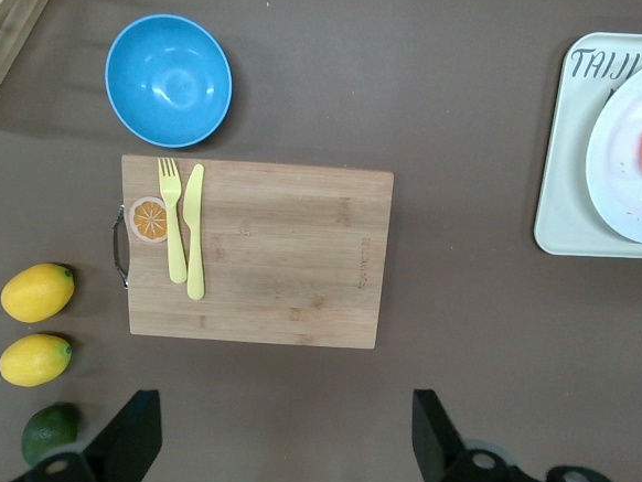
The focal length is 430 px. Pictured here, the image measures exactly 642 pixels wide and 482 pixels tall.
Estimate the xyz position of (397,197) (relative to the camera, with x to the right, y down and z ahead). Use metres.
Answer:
(0.096, -0.054, 0.538)

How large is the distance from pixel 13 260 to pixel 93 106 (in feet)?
0.756

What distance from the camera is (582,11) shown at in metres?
0.487

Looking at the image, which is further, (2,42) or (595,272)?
(595,272)

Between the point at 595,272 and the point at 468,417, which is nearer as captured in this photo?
the point at 595,272

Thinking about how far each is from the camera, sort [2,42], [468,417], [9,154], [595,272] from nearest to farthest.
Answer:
[2,42] → [9,154] → [595,272] → [468,417]

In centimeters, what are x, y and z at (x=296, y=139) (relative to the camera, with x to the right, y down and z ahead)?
(-3.0, -12.3, 51.6)

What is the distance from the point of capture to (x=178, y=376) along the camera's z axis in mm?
593

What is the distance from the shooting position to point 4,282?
55.1 centimetres

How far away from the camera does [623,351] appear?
0.596m

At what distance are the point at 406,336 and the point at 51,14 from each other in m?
0.583

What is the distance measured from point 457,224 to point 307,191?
0.197 m

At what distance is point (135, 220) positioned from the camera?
52.1 centimetres

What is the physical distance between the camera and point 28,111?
1.631 ft

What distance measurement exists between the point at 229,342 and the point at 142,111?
0.313 m

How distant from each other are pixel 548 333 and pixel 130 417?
23.41 inches

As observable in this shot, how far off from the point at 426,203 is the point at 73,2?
47.1 centimetres

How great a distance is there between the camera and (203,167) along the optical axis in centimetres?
50.8

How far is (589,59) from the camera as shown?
499 millimetres

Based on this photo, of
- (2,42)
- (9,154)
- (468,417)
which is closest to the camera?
(2,42)

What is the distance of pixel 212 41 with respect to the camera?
44.1 centimetres

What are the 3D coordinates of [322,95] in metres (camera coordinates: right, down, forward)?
(0.002, -0.172, 0.504)

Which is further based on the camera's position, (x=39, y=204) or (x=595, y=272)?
(x=595, y=272)
